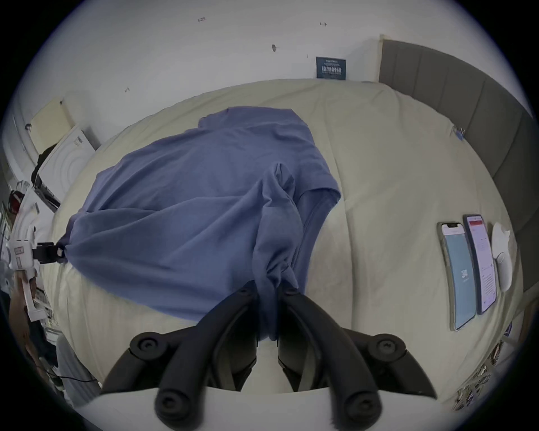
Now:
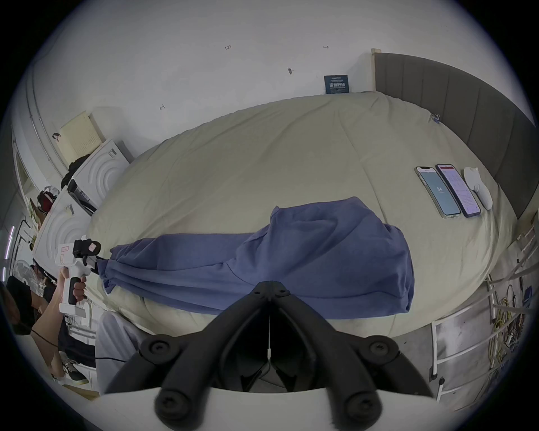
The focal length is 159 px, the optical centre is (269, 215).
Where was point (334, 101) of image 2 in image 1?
[322, 86]
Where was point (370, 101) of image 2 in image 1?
[372, 92]
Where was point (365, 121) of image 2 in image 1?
[363, 118]
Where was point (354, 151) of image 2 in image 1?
[335, 176]
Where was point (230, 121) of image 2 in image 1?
[185, 107]
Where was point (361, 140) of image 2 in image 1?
[352, 152]
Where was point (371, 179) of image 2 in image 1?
[356, 257]
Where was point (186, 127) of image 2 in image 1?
[151, 112]
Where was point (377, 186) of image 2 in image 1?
[363, 278]
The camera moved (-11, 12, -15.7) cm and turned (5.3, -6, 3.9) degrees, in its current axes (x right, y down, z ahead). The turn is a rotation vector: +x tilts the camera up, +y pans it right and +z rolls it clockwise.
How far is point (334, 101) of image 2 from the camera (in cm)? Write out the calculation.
Same point in image 1: (322, 86)
Lens distortion: too large to triangulate
Depth by eye ~ 59.7 cm
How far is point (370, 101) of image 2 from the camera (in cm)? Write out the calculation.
Same point in image 1: (372, 92)
Lens distortion: too large to triangulate
Depth by eye ~ 54.2 cm
